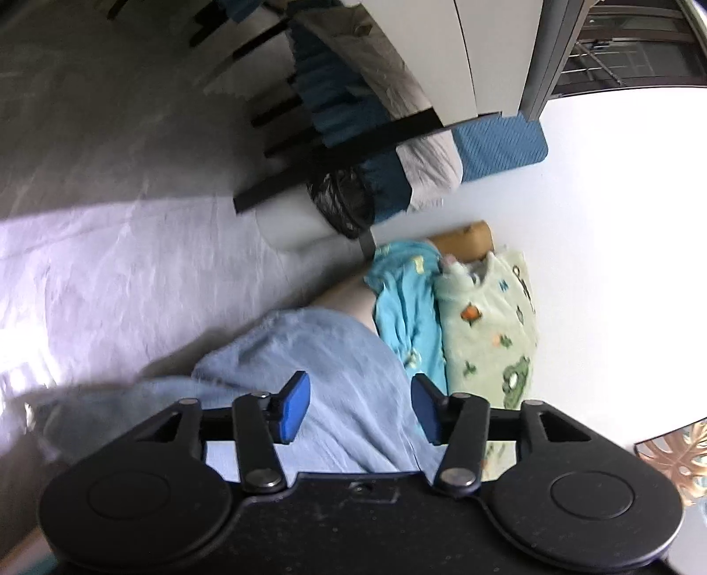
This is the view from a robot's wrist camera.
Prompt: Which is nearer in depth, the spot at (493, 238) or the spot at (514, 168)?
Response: The spot at (514, 168).

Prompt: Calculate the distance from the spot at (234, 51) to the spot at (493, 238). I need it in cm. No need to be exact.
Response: 117 cm.

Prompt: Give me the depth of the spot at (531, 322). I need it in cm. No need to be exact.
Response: 95 cm.

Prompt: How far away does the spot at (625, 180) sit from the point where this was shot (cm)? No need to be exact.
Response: 90 cm.

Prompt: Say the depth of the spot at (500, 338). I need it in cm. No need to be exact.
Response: 81 cm.

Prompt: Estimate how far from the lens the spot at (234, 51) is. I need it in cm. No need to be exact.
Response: 79 cm.

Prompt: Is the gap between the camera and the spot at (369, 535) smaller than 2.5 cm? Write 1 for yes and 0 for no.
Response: 0

